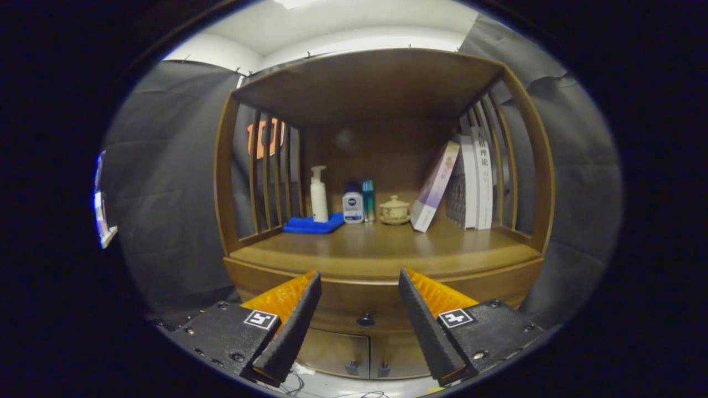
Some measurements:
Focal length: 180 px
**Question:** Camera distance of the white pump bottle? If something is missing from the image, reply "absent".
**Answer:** The white pump bottle has a depth from the camera of 19.5 inches.

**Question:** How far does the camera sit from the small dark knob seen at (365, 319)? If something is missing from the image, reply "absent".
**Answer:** The z-distance from the camera to the small dark knob seen at (365, 319) is 7.5 inches.

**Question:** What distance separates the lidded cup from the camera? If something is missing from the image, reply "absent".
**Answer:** The lidded cup sits 17.9 inches from the camera.

